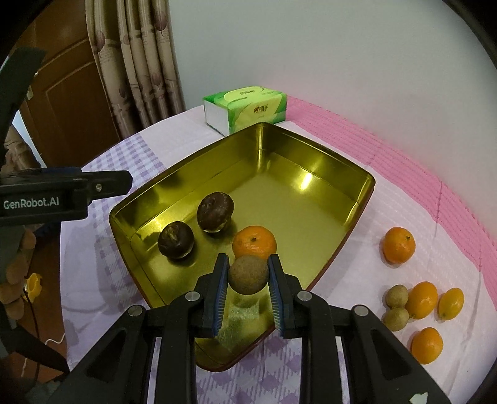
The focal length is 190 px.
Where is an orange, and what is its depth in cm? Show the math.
Pixel: (255, 242)
Opposite edges: (232, 241), (276, 243)
Span in the image = sqrt((276 - 232)^2 + (243 - 241)^2) = 44 px
Actual span ≈ 3.7 cm
Depth = focal length * actual span / span in the image = 190 * 3.7 / 44 = 16.0 cm
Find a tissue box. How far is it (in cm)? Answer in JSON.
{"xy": [248, 109], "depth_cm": 28.5}
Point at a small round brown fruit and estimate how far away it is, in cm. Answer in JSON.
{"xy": [248, 275], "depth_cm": 9.8}
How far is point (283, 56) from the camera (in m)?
0.38
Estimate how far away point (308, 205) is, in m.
0.21
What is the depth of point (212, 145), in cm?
21.5
